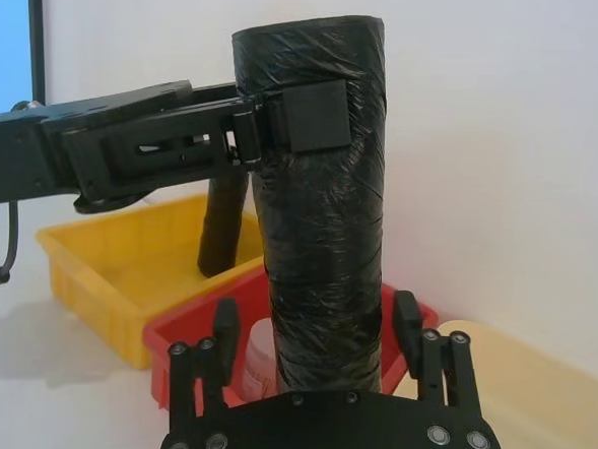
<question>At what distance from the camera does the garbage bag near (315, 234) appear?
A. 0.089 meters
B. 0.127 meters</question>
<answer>B</answer>
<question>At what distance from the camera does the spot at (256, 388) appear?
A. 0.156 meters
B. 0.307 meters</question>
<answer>B</answer>
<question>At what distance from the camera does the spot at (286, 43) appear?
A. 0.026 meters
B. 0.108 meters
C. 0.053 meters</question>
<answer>B</answer>
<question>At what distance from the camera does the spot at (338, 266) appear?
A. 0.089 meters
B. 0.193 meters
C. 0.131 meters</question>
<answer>C</answer>
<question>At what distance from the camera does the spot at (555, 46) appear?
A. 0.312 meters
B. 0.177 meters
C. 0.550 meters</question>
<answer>A</answer>
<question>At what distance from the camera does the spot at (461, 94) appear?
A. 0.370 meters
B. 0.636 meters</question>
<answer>A</answer>
